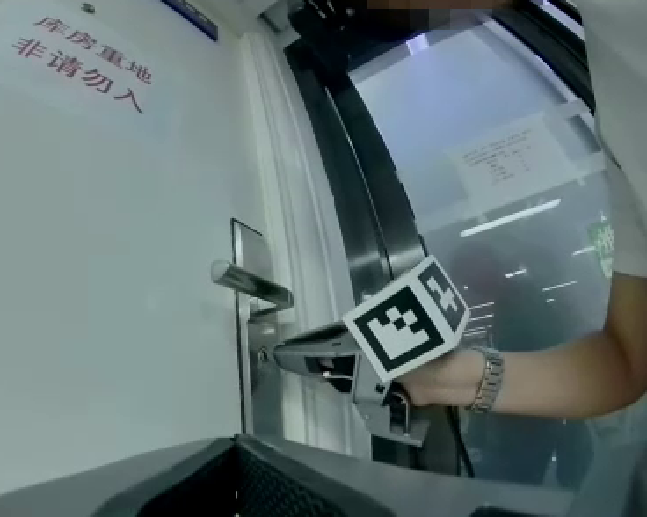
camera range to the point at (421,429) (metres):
0.24
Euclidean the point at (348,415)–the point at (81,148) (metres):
0.51
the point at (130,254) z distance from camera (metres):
0.21
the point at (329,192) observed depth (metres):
0.79
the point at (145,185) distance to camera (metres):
0.25
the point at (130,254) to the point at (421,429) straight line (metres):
0.33
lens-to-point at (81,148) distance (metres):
0.19
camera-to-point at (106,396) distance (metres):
0.14
